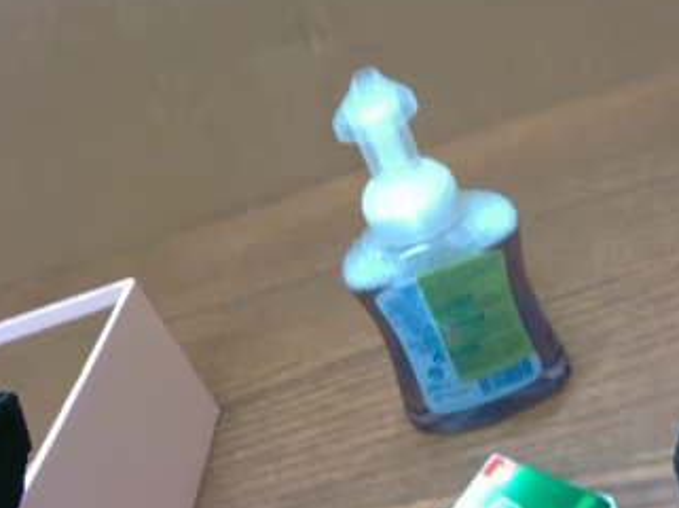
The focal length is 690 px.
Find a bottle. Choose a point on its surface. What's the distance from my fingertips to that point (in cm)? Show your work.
Where the fingertips would meet: at (341, 433), depth: about 9.5 cm
Bottle: at (436, 271), depth: about 29.0 cm
Forward = object depth - fingertip depth = 29.0 - 9.5 = 19.5 cm
Right of the fingertips: about 4.0 cm
Down from the fingertips: about 0.3 cm
Straight-line distance = sqrt(forward^2 + right^2 + down^2) = sqrt(19.5^2 + 4.0^2 + 0.3^2) = 19.9 cm
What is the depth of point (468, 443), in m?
0.322
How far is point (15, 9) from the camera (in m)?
0.600
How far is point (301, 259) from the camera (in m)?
0.541
